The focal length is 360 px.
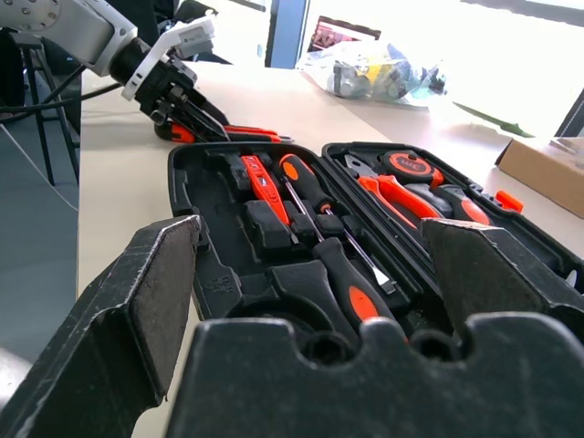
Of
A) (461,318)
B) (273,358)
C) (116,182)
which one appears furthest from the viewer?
(116,182)

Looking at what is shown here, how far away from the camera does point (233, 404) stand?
0.140ft

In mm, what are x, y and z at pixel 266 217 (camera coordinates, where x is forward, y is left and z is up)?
(261, 15, 0)

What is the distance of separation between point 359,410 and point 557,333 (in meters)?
0.03

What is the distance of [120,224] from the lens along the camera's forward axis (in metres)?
0.26

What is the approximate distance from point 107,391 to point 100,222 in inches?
8.85

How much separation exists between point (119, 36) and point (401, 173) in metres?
0.31

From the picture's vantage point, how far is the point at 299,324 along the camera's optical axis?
0.645 feet

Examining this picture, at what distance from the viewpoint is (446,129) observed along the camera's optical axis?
2.091 feet

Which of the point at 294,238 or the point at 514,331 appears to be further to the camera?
the point at 294,238

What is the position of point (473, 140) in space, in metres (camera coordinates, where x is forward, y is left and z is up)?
(0.618, -0.323, 0.133)

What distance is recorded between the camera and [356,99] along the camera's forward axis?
67.6 centimetres

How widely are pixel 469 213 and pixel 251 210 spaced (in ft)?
0.65

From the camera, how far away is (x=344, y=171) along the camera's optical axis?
1.108 feet

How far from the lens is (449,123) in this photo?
2.192ft

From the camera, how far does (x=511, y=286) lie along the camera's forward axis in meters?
0.07

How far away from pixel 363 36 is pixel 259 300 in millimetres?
850

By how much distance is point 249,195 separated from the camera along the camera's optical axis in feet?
0.98

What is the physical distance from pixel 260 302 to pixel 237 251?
0.06 metres

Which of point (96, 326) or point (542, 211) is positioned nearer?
point (96, 326)

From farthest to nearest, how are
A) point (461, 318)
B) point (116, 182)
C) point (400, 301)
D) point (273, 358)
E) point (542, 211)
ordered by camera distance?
point (542, 211) → point (116, 182) → point (400, 301) → point (461, 318) → point (273, 358)

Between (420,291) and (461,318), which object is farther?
(420,291)

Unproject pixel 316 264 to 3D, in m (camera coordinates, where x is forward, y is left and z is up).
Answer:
(0.229, -0.019, -0.030)
